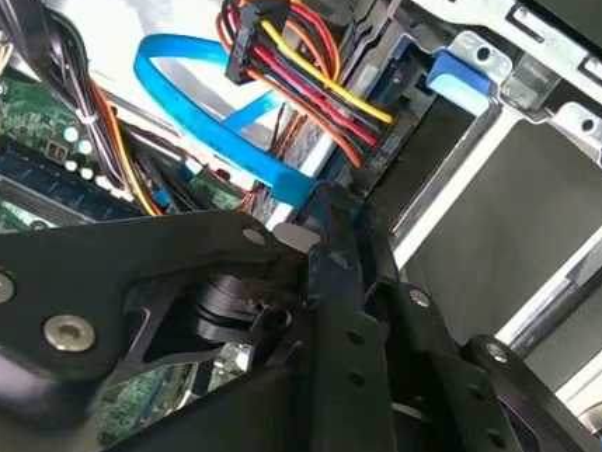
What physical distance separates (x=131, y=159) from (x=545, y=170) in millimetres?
180

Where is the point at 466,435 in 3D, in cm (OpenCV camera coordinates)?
(2.4, 3.1, 7.9)

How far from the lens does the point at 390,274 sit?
0.131m

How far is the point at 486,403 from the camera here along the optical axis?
8.8 centimetres

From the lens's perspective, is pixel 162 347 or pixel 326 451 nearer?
pixel 326 451

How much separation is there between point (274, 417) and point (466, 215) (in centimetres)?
22.9

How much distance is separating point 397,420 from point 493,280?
0.159 metres

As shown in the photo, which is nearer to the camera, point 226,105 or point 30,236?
point 30,236

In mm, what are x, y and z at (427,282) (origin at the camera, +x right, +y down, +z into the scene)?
(66, 30, 292)

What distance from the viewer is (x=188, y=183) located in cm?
27.2

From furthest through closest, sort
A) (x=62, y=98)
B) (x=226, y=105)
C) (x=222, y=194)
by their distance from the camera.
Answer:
1. (x=226, y=105)
2. (x=222, y=194)
3. (x=62, y=98)

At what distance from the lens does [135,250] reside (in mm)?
90

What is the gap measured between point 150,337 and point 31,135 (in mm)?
256

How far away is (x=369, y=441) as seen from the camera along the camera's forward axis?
0.228 feet

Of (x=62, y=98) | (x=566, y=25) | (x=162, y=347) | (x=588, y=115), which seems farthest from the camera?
(x=62, y=98)

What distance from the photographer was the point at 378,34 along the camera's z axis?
192 millimetres

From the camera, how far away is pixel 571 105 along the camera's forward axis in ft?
0.487

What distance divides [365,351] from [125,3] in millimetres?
266

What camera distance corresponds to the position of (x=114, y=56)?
12.10 inches

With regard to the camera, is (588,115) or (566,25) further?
(588,115)

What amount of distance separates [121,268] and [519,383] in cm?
7.8

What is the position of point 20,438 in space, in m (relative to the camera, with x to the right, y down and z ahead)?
(-0.033, 0.025, 0.064)

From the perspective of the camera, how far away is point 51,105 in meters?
0.302
